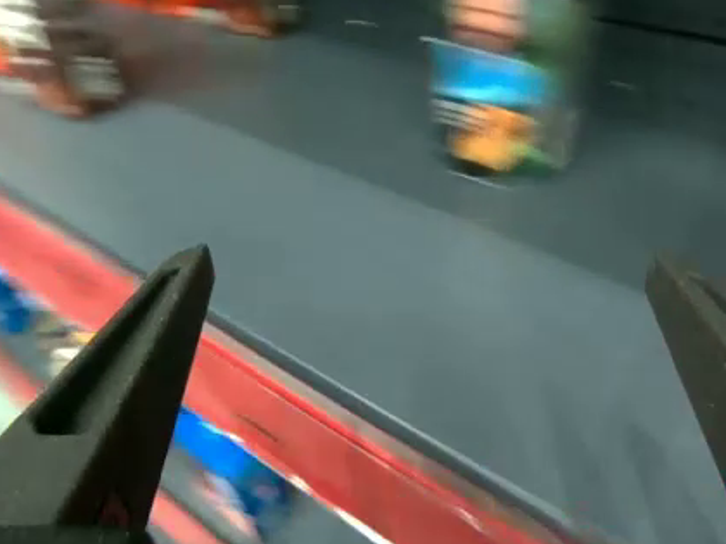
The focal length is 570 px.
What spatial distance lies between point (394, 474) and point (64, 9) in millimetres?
361

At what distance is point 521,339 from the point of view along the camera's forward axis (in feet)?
0.837

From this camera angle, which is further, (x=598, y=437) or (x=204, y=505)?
(x=204, y=505)

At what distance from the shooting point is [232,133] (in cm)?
40.1

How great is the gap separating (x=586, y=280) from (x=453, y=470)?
12.2 cm

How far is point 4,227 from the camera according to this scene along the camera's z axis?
36.6 cm

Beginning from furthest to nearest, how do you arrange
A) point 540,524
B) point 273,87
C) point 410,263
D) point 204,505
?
1. point 204,505
2. point 273,87
3. point 410,263
4. point 540,524

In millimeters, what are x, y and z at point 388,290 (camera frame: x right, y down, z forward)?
(13, 9, 282)

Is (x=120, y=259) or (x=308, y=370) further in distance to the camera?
(x=120, y=259)

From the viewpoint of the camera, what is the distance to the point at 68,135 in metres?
0.409

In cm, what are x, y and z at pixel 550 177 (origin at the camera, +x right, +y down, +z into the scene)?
(11.7, -5.9, 34.7)

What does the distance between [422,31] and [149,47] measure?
243mm

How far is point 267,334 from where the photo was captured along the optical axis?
0.871ft

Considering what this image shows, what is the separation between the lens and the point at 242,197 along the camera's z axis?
0.344 meters

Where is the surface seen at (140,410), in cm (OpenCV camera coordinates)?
(-3.4, 2.1, 8.9)

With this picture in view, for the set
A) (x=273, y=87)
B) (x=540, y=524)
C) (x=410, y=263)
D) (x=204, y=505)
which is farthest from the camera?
(x=204, y=505)

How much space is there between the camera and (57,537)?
0.063m

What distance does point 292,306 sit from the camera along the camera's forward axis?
277 mm

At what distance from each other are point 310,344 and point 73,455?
0.611 ft

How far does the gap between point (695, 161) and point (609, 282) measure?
137 millimetres

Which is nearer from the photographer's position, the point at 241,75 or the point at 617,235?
the point at 617,235

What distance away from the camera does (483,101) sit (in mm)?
319
